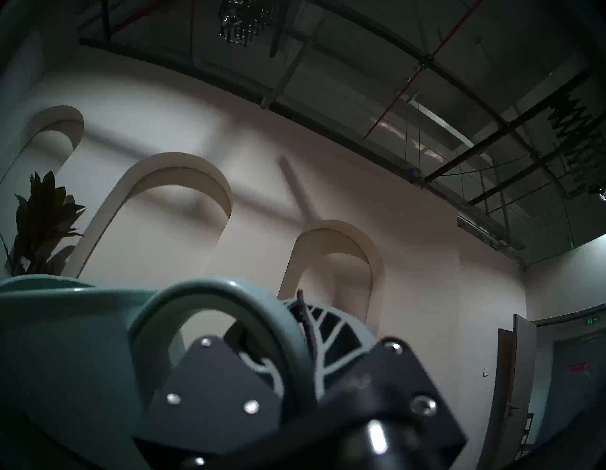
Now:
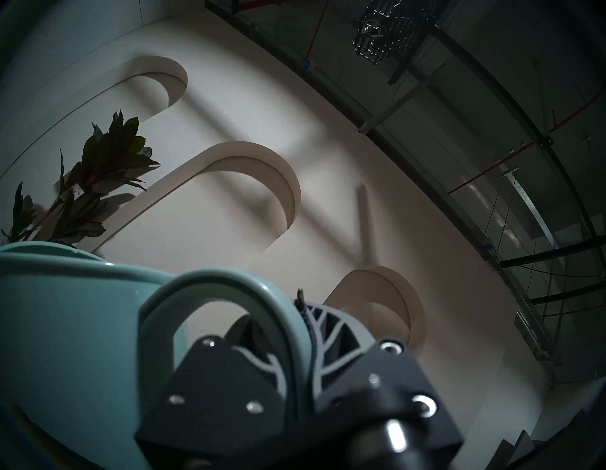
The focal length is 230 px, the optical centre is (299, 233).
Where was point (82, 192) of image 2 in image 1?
[29, 262]
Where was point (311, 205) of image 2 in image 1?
[242, 190]
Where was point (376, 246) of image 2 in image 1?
[314, 205]
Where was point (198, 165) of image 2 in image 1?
[121, 194]
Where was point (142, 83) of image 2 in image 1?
[43, 139]
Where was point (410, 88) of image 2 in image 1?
[297, 53]
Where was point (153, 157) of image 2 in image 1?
[77, 203]
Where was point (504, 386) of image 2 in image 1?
[475, 282]
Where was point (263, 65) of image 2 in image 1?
[150, 77]
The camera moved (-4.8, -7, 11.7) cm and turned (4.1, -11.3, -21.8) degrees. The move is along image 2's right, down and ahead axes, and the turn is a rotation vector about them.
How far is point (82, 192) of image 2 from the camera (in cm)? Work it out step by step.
Match in image 1: (29, 262)
Lens distortion: too large to triangulate
Estimated depth ≈ 111.0 cm
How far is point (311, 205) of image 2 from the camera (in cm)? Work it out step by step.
Match in image 1: (242, 190)
Lens distortion: small
With the camera's turn undone = (242, 190) rotated by (-4.1, 11.3, 21.8) degrees = (304, 198)
Parallax in x = 304 − 311 = -7 px, too small to triangulate
Estimated depth ≈ 166.2 cm
